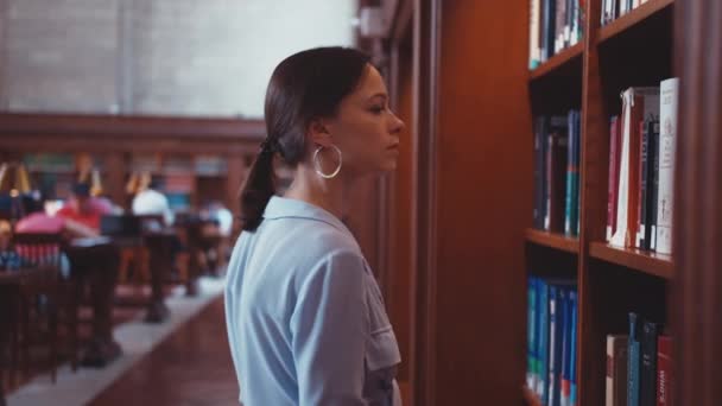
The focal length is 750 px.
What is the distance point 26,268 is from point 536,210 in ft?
12.9

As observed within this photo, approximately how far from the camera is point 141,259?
1015cm

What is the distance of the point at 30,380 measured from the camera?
5.16 metres

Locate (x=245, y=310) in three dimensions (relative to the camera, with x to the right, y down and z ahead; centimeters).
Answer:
(-19, 17, 121)

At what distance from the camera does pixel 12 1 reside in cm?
1220

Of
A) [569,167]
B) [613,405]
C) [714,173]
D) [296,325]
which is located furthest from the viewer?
[569,167]

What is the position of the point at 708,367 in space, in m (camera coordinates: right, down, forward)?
(0.25, 0.12, 0.54)

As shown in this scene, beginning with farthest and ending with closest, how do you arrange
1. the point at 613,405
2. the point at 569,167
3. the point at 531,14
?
the point at 531,14 → the point at 569,167 → the point at 613,405

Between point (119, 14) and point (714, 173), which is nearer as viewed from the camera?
point (714, 173)

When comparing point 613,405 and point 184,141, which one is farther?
point 184,141

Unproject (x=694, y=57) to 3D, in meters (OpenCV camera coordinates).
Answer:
(0.25, -0.11, 0.55)

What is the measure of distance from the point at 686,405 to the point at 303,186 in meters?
0.86

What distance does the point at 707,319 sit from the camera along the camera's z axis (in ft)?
1.77

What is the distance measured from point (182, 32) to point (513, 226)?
36.9 ft

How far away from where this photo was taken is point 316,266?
3.62 feet

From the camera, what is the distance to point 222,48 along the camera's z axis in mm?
12344

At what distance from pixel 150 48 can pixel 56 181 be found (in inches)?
104

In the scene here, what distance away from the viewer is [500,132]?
2.02m

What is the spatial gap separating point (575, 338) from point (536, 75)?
69 centimetres

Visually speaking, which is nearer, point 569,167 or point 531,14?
point 569,167

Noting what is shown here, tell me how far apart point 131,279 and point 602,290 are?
982 centimetres

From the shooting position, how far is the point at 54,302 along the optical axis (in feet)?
17.9

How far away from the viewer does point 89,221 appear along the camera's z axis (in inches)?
301
